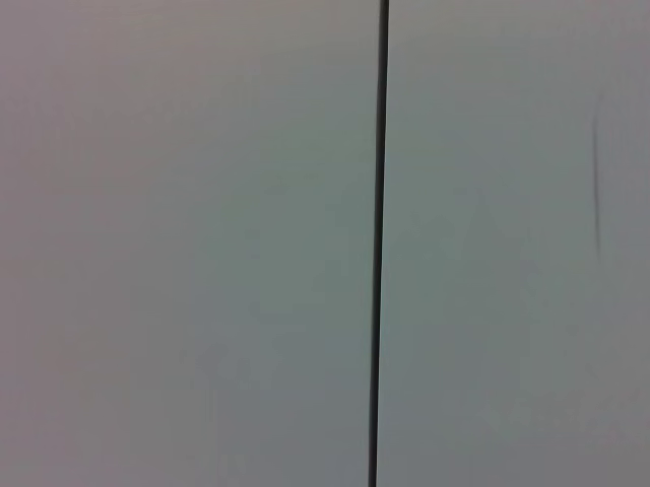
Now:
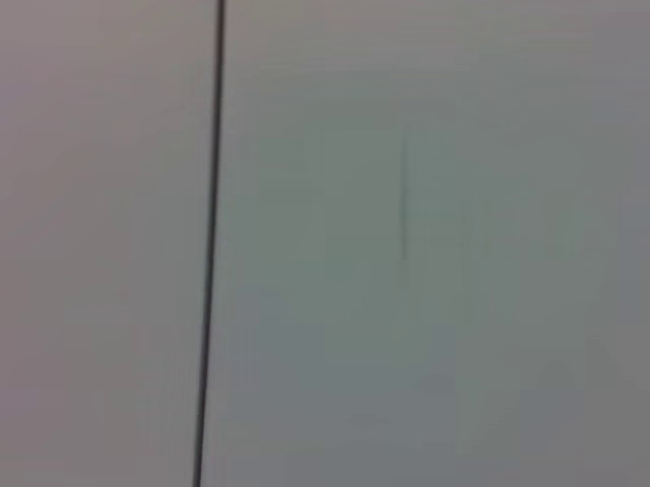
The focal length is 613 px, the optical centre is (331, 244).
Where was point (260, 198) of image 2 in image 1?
[428, 181]
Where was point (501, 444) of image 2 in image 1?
out of view
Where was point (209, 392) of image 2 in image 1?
[382, 385]
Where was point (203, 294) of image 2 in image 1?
[371, 285]
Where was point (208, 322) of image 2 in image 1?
[377, 313]
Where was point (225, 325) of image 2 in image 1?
[396, 316]
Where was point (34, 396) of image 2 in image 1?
[210, 388]
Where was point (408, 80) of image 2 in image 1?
[594, 39]
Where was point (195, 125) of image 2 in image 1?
[356, 110]
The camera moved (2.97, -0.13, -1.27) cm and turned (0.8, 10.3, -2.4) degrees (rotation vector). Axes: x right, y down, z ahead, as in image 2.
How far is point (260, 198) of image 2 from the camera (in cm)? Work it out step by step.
Match in image 1: (428, 181)
Lens distortion: small
With the camera's turn undone = (428, 181) rotated by (-0.8, -10.3, 2.4) degrees = (319, 192)
Disparity in x = 319 - 260 = 59 px
Pixels from centre = 319 - 331 = -12 px
Depth = (focal length * move right - pixels from centre * move ahead) / disparity = (613 * 2.97 - (-12) * (-1.27)) / 59 = (1820.61 - 15.24) / 59 = 1805.37 / 59 = 30.6 cm
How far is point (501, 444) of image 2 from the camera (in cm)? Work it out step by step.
Match in image 1: out of view, so can't triangulate
Depth ≈ 29.5 cm
